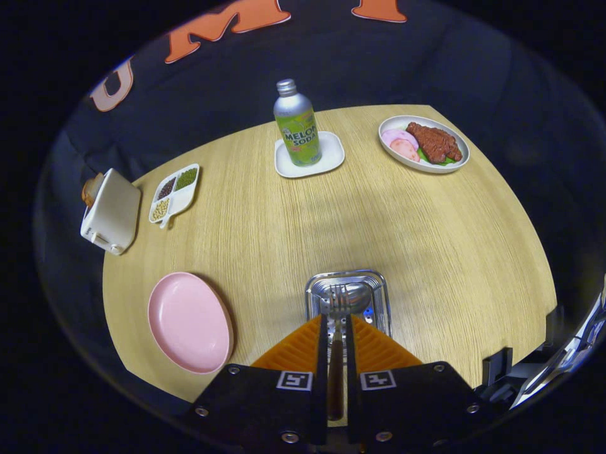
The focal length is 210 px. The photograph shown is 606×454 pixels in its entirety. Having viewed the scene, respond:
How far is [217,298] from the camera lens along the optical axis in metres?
0.273

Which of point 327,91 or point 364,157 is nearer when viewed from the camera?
point 364,157

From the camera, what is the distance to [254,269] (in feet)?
1.026

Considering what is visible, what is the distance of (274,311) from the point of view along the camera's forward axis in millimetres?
273

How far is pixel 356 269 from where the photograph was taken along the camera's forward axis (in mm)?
271

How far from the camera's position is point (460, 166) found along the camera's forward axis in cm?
28.8

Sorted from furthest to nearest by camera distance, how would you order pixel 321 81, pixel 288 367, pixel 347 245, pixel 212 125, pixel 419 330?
1. pixel 212 125
2. pixel 321 81
3. pixel 347 245
4. pixel 419 330
5. pixel 288 367

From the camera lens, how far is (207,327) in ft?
0.896

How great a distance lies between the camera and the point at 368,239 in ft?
0.965

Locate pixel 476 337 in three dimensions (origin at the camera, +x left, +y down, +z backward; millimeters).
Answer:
(-243, 184, -175)

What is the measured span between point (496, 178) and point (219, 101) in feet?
2.517

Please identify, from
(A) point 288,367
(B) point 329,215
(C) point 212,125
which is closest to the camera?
(A) point 288,367

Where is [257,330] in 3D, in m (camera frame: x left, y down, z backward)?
(0.073, 0.170, -0.263)

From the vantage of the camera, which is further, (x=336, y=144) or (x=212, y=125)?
(x=212, y=125)

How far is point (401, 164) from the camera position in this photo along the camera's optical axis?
353 millimetres

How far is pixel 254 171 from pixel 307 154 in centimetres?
13.2

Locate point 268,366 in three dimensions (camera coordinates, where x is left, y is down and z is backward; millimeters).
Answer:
(20, 75, -76)

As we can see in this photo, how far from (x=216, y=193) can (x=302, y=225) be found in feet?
0.736

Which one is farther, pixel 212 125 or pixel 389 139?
pixel 212 125

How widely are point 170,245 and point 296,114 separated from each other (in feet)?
1.244

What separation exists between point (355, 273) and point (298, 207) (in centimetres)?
15.8

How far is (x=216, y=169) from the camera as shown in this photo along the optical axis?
18.70 inches

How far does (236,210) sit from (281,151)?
18.3 cm
